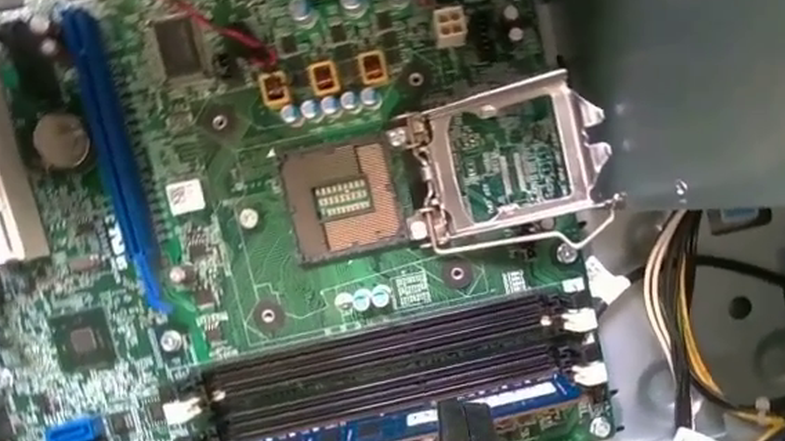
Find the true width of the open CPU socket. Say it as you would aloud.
Thirty-eight millimetres
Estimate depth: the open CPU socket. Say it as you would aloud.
Two hundred six millimetres
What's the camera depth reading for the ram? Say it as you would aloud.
One hundred eighty-nine millimetres
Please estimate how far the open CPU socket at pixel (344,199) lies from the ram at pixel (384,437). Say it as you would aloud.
Eighty-eight millimetres
